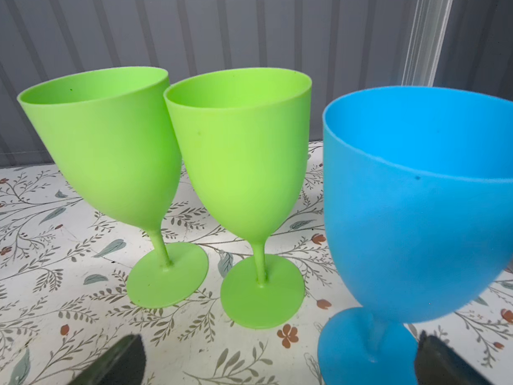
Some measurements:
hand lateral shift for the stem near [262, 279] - Left 1.9 centimeters.
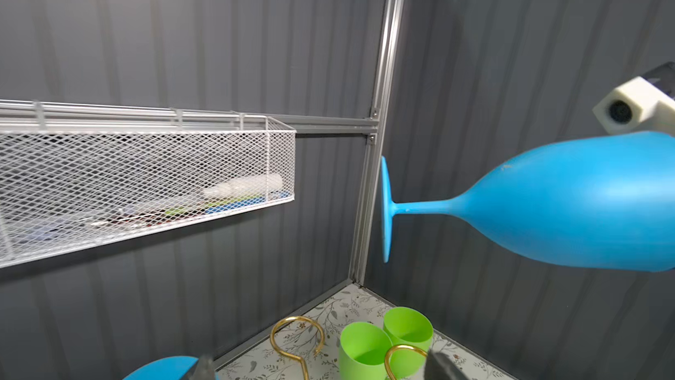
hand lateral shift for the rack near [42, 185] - Left 27.0 centimeters.
